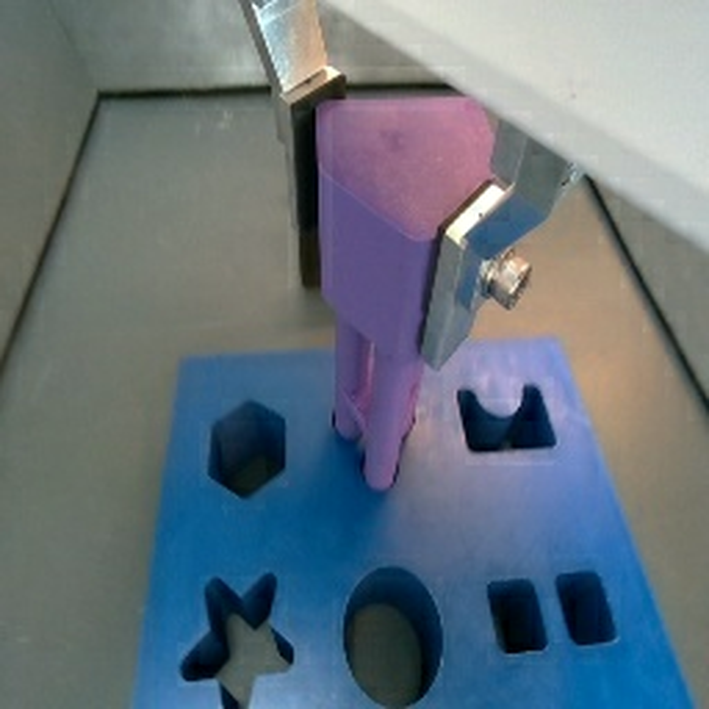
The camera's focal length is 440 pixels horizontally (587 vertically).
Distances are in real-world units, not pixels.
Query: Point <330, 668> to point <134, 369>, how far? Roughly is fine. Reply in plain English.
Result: 21 cm or so.
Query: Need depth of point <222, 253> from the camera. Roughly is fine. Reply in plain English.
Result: It's 36 cm away.
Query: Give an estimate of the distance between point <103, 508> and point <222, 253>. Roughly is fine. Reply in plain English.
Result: My estimate is 17 cm.
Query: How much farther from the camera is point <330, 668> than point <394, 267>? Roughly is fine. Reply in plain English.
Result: by 4 cm
